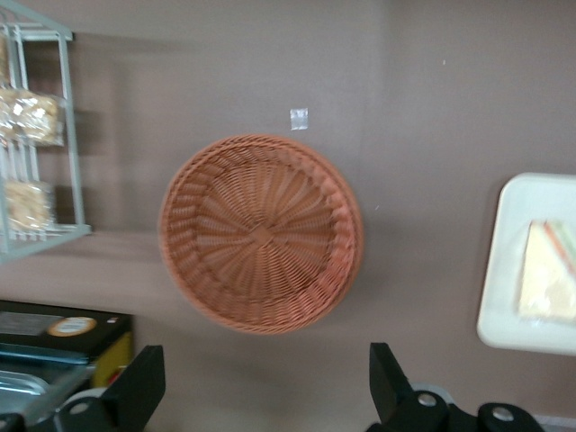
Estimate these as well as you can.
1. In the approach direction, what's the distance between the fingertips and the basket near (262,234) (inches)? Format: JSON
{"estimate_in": 14.7}
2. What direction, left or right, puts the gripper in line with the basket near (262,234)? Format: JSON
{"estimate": "left"}
